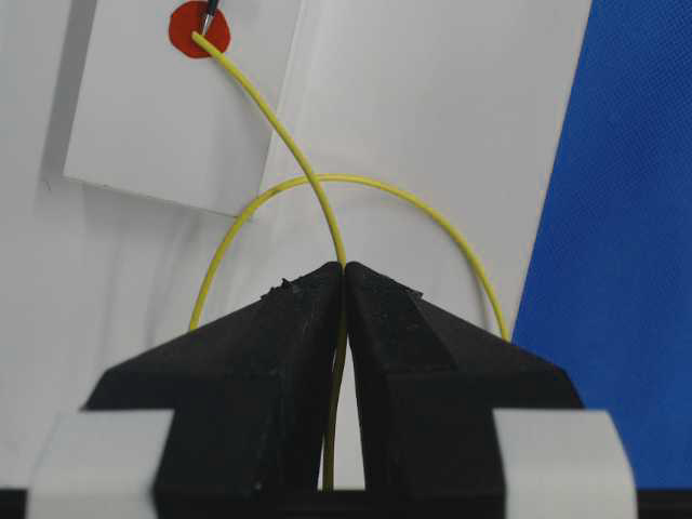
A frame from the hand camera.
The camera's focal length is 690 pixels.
- viewer distance to point 509,76: 22 centimeters.
- point 295,325 distance from point 509,76: 15 centimeters.
- sensor-to-point 172,115 distance: 20 centimeters.
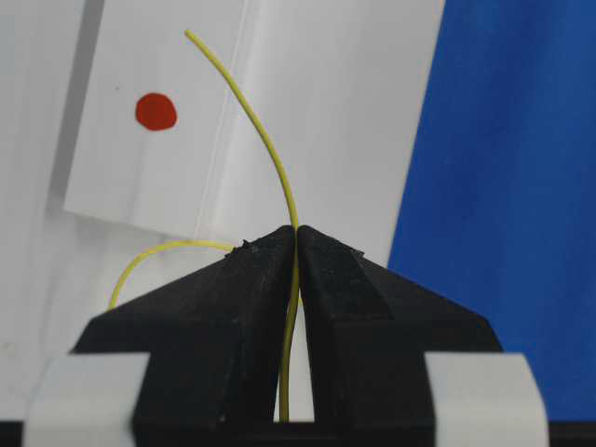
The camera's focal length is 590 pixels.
- viewer distance to point 475,38: 28 centimeters.
- point 29,250 distance from point 463,232: 20 centimeters.
- sensor-to-point 302,28 distance: 27 centimeters.
